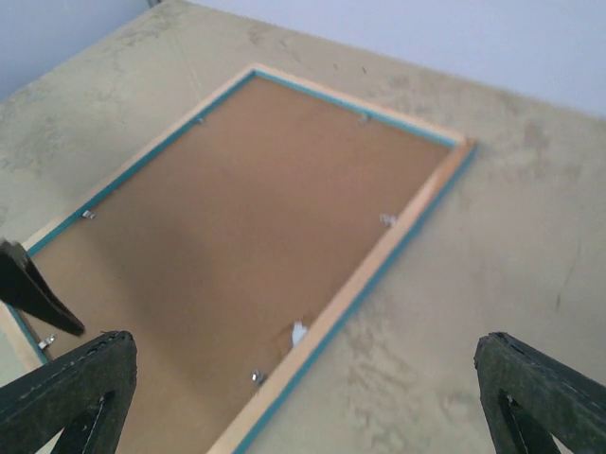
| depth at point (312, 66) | 53.6cm |
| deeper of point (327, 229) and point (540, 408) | point (327, 229) |
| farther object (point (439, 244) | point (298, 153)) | point (298, 153) |
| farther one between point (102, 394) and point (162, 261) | point (162, 261) |
